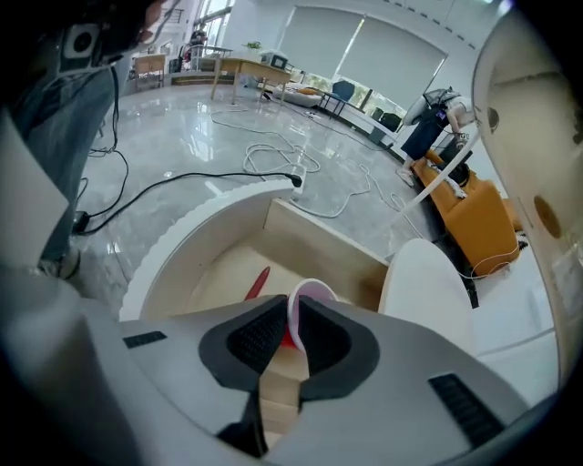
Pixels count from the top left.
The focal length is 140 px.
**i need the depth for the drawer floor near (x=229, y=272)**
~178 millimetres

**From point (x=357, y=265), how far is point (x=270, y=260)?**
~141 millimetres

**Relative to point (x=270, y=260), how far back does point (x=340, y=183) sit?**
~429 millimetres

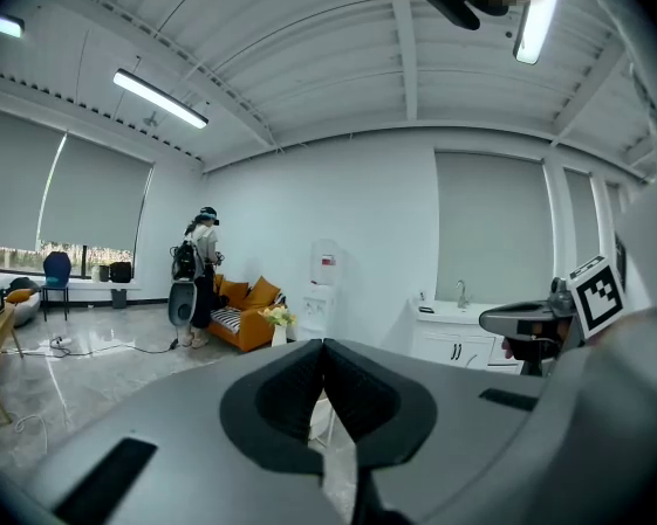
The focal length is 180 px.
**i need the depth for the orange sofa near (x=243, y=299)**
~2143 millimetres

**From point (x=327, y=164), how far is the orange sofa near (x=243, y=299)?**
~2052 millimetres

**Relative to point (x=438, y=213), how far back does point (x=163, y=194) sit?**
~767 millimetres

